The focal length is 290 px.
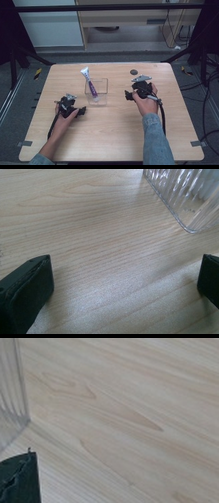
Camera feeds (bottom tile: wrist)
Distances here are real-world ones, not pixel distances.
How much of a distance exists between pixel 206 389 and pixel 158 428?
0.078 metres

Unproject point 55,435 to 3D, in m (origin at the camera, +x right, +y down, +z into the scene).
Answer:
(-0.047, 0.013, 0.258)

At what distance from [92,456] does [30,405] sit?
0.260ft

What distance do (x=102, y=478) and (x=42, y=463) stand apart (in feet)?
0.167

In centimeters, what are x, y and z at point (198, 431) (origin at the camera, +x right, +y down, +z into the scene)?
(8.4, 1.0, 27.1)

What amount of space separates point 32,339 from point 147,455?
0.185 m

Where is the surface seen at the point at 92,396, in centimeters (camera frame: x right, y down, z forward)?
(-1.6, -2.3, 28.9)

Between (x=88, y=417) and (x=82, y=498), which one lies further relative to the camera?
(x=88, y=417)

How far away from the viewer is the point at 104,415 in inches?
10.85

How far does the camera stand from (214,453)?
10.12 inches

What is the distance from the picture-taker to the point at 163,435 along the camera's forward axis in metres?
0.266

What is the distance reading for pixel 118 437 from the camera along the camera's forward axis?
260 millimetres

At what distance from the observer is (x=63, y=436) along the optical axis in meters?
0.258

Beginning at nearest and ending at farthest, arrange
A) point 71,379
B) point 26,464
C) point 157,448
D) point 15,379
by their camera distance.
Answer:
point 26,464 < point 15,379 < point 157,448 < point 71,379

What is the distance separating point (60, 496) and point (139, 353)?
186 millimetres

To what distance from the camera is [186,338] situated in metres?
0.355

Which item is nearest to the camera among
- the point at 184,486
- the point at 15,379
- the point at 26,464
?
the point at 26,464

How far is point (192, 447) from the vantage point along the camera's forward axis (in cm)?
26.0

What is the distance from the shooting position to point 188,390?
11.90 inches

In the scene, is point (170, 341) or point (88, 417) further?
point (170, 341)

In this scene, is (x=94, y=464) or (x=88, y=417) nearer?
(x=94, y=464)

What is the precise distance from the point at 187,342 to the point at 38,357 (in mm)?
173

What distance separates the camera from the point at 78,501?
8.77 inches
